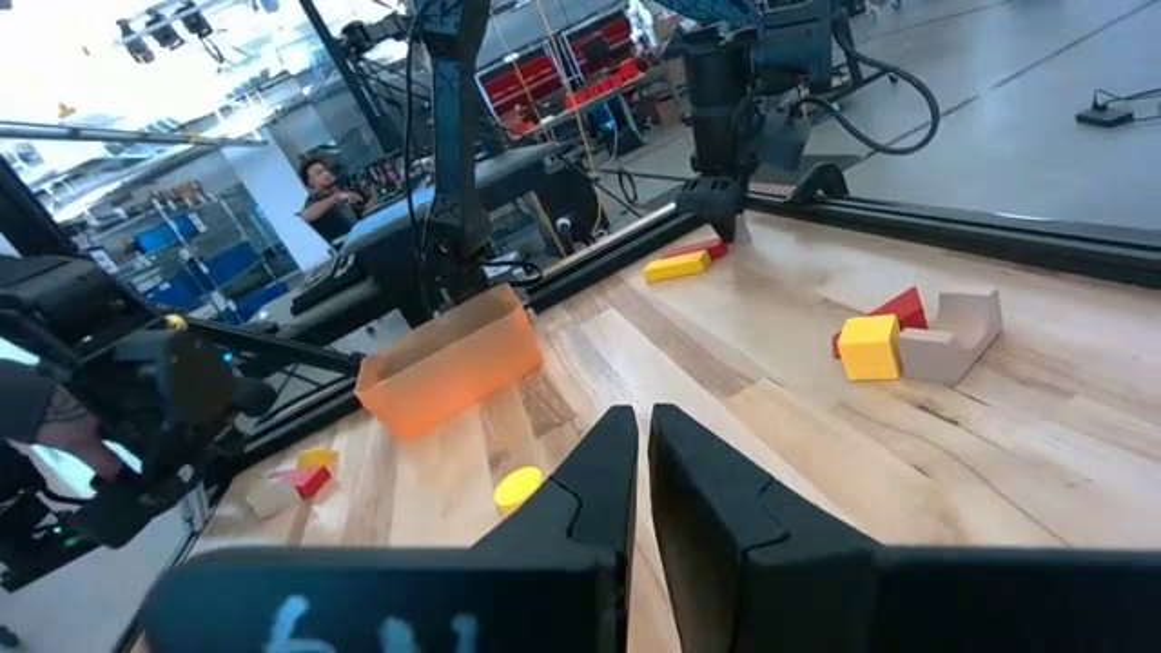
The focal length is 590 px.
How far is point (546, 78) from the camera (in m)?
4.854
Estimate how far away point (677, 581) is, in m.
0.082
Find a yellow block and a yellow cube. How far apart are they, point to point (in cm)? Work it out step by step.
Yellow block: at (514, 483), depth ≈ 32.9 cm
Yellow cube: at (868, 338), depth ≈ 35.8 cm
Offset in the image plane ≈ 22.8 cm
Depth offset = 35.8 - 32.9 = 2.9 cm
Straight-line distance = sqrt(offset in the image plane^2 + depth offset^2) = sqrt(22.8^2 + 2.9^2) = 23.0 cm
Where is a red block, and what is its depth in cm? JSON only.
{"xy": [904, 307], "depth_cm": 38.1}
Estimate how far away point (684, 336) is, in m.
0.529
